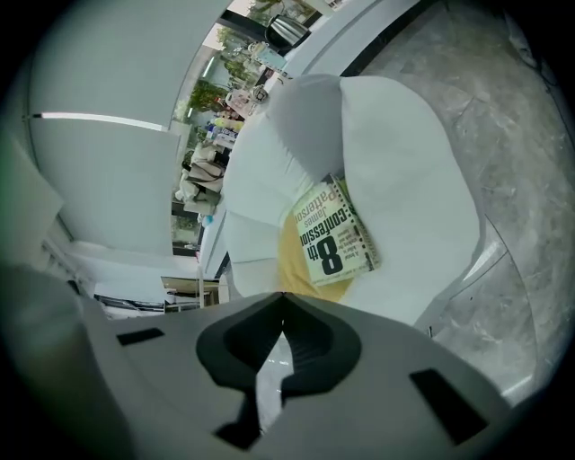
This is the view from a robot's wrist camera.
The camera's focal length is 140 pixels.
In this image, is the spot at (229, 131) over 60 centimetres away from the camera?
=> yes
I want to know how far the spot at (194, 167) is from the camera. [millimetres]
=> 766 millimetres
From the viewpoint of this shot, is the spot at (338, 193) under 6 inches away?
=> no
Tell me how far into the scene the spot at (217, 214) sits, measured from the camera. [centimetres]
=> 108.5 centimetres
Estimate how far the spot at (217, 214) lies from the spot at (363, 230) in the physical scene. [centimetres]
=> 112.5 centimetres
